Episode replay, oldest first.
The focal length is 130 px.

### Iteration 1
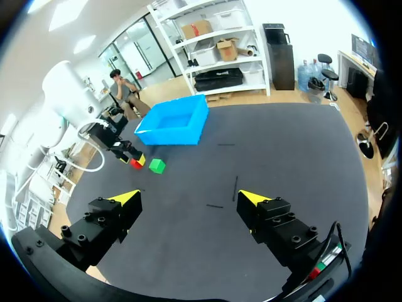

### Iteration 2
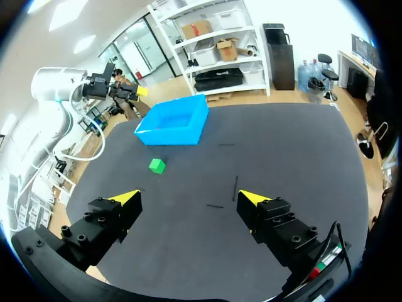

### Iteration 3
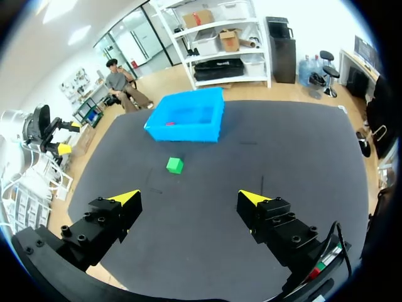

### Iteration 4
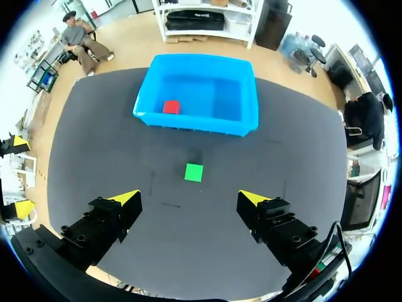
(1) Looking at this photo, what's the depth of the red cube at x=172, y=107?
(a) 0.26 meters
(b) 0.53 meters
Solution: a
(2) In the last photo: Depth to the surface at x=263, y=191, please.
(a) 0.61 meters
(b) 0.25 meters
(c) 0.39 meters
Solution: b
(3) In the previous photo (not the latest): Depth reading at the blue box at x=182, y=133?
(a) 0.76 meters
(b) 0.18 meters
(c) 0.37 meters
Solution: c
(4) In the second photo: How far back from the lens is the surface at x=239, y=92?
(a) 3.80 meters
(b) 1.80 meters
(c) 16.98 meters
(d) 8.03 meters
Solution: b
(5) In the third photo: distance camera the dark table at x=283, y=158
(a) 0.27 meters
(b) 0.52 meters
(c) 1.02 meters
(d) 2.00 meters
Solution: a
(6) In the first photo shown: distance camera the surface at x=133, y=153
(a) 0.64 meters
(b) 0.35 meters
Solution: b
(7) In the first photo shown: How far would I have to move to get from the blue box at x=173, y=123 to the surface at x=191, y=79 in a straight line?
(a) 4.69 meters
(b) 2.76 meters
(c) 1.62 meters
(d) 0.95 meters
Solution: c
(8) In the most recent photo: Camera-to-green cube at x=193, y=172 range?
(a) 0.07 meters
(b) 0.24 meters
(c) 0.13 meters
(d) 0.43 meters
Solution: b
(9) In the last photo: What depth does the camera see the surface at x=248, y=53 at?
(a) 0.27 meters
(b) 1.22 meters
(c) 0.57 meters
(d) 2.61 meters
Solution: b
